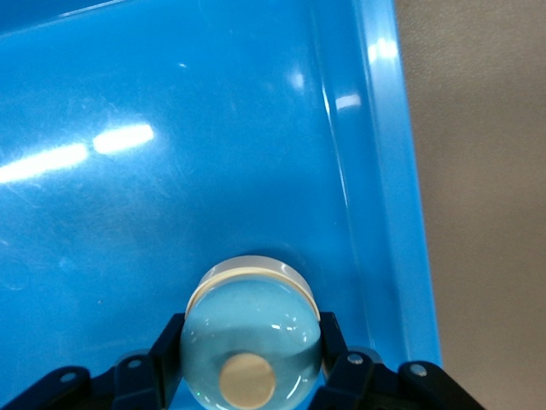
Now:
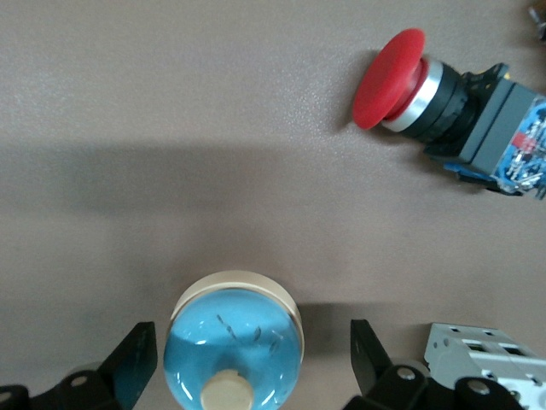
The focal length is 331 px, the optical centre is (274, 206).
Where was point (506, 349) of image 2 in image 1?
out of view
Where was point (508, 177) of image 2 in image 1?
out of view
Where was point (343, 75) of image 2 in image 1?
out of view
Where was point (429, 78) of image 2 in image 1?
out of view
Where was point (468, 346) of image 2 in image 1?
out of view
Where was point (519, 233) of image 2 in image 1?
out of view
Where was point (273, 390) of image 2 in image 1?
moved
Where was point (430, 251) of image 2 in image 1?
out of view
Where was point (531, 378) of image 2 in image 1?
out of view
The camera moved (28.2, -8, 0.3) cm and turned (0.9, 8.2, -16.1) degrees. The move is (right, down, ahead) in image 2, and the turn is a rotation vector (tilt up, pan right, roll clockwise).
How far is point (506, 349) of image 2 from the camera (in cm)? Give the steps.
In image 1: out of view, so can't triangulate
Estimated depth ≈ 15.0 cm
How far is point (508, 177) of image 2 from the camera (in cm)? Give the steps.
In image 1: out of view, so can't triangulate
Estimated depth ≈ 12.3 cm
